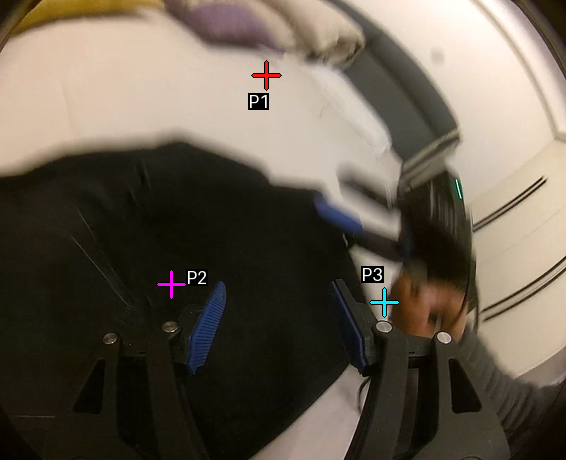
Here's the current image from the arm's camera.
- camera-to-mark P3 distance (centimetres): 35.6
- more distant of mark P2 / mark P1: mark P1
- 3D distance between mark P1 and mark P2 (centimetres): 62.9
